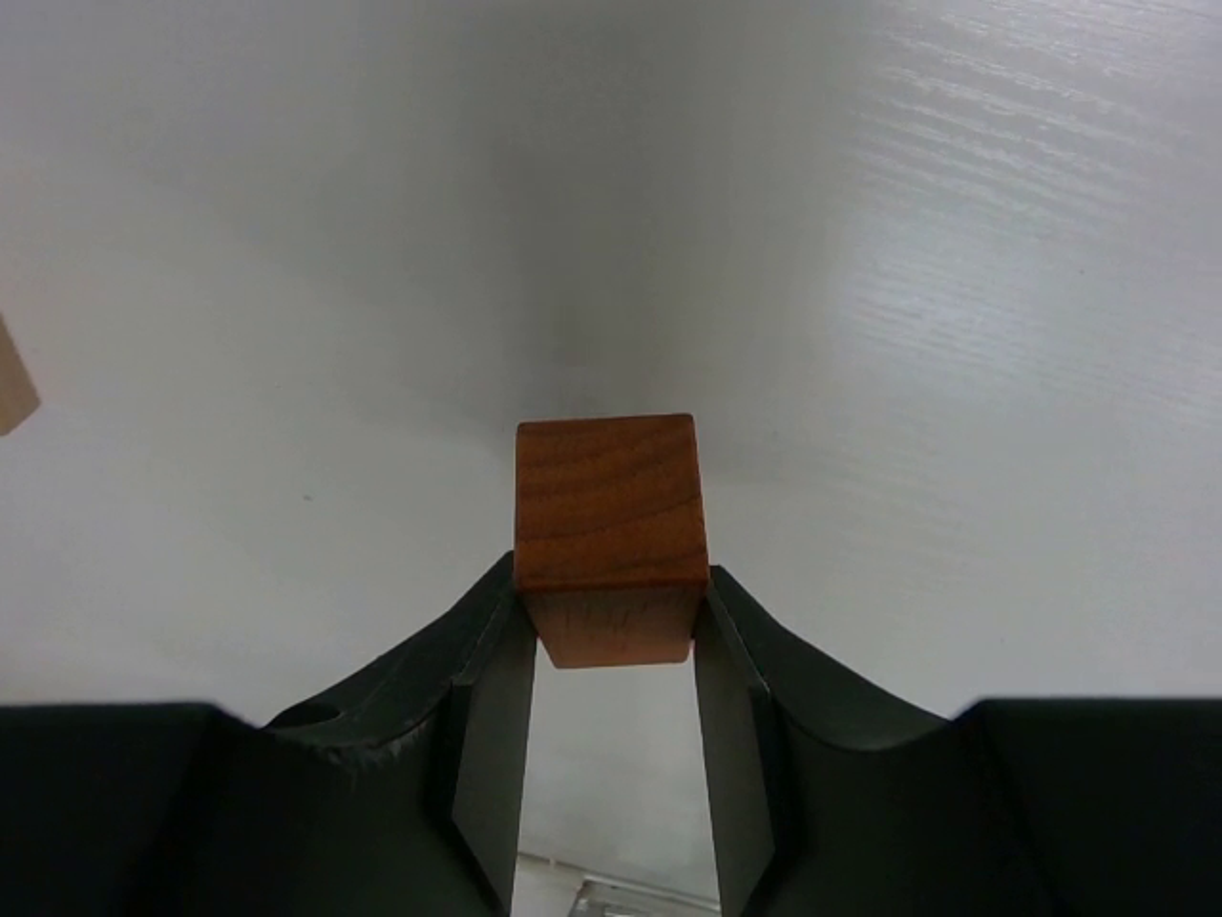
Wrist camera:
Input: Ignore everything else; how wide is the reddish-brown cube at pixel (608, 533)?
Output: About 3.0 centimeters.
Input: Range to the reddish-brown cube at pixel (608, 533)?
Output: 11.7 centimeters, roughly.
